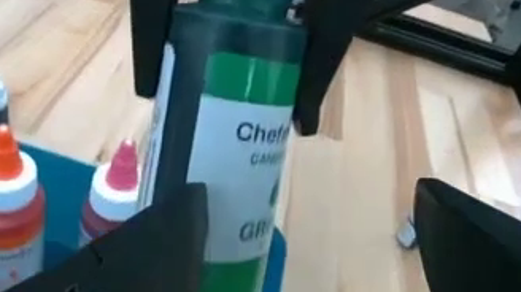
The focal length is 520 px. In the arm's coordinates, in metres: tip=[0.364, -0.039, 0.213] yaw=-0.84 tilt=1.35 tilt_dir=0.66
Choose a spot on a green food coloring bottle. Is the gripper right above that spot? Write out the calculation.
Green food coloring bottle: at (239, 157)
Going straight down, the gripper lands at: (276, 284)
Error right in the picture: about -0.018 m
Error up in the picture: about 0.007 m
Picture right, in the arm's axes = (cos(yaw), sin(yaw)) = (cos(-0.84), sin(-0.84)) = (0.667, -0.745)
Picture up, in the arm's axes = (-sin(yaw), cos(yaw)) = (0.745, 0.667)
Move = error right * picture right + error up * picture up = -0.018 * (0.667, -0.745) + 0.007 * (0.745, 0.667) = (-0.007, 0.018) m
Goal = tip + move = (0.364, -0.039) + (-0.007, 0.018) = (0.357, -0.021) m
Distance to move = sqrt((-0.007)^2 + 0.018^2) = 0.019 m
Lined up (within 0.02 m)? 0.019 < 0.02, so yes
